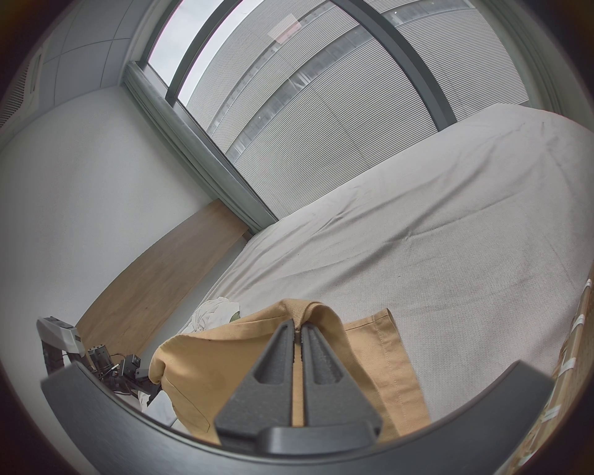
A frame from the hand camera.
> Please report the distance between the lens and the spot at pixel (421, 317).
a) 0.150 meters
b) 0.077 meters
a
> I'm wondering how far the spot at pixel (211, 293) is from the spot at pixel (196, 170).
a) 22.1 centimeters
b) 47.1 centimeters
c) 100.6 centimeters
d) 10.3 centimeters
c
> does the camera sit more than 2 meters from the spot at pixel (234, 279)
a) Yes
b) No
b
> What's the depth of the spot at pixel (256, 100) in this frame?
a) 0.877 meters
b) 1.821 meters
a
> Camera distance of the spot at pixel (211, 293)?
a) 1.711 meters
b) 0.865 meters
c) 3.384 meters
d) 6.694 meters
b
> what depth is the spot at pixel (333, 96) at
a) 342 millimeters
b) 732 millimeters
b
